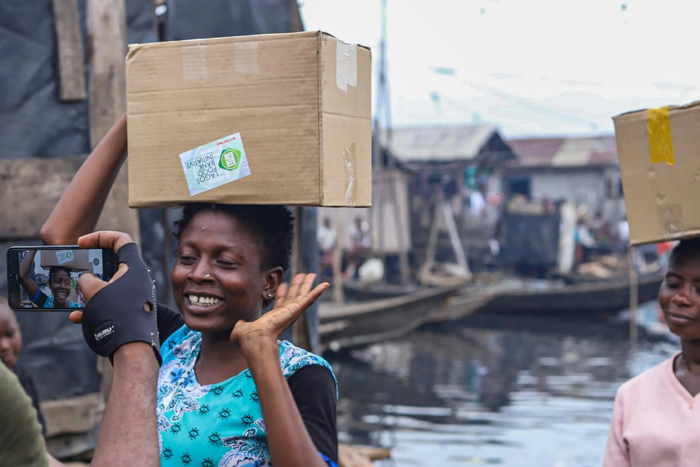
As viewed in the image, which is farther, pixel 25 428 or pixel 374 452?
pixel 374 452

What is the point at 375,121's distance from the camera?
76.6 ft

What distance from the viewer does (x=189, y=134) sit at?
1931 millimetres

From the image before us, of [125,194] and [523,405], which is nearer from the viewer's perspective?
[125,194]

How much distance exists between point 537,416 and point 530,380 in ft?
8.37

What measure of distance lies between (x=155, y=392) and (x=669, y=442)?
1.68 metres

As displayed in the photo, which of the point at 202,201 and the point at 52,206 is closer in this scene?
the point at 202,201

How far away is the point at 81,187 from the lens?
211 centimetres

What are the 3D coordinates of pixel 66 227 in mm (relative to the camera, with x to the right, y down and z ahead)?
(-715, -14, 2086)

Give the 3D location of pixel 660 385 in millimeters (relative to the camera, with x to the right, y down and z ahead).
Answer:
(960, 472, 2668)

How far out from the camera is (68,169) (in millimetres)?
4485

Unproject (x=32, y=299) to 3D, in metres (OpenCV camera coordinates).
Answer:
(-0.66, 0.14, 1.72)

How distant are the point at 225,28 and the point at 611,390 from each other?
8.84 metres

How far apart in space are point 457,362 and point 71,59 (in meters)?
11.3

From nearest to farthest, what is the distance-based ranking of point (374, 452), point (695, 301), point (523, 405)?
point (695, 301), point (374, 452), point (523, 405)

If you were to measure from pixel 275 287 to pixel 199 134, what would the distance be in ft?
1.46

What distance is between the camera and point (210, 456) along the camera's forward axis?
1.85m

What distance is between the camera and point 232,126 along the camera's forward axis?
6.20ft

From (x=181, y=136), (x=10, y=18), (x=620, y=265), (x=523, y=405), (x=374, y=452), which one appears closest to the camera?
(x=181, y=136)

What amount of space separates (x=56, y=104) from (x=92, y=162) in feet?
8.59

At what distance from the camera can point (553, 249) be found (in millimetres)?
25953

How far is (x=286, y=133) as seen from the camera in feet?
6.10

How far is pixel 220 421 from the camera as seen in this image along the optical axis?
1.87m
